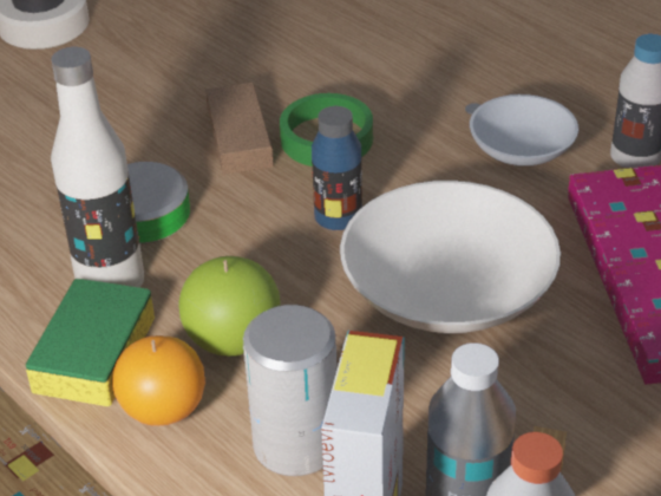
### Tell me the distance between the bottle located at [92, 180] and the can located at [289, 386]. Answer in cm. Number only.
25.9

### Can you measure the bowl located at [523, 129] to the spot at pixel [449, 198]? Answer in cm. Number only.
16.5

### is the bowl located at [523, 129] nearer to camera compared to the bottle located at [92, 180]
No

### How far back from the lens is the can located at [289, 386]? Answer in cm. Number only.
96.3

### Distance of the spot at pixel [157, 432] from the lens? Answer in cm. Number only.
106.9

